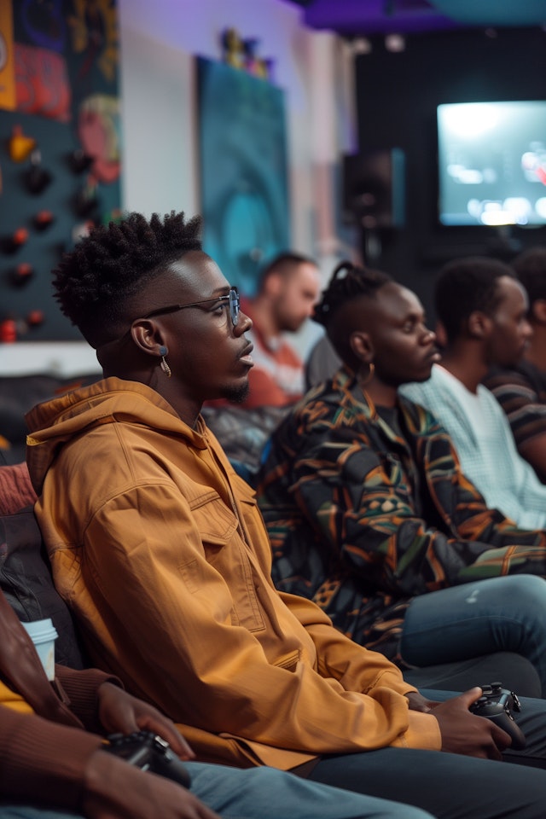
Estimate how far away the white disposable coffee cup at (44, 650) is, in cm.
136.3
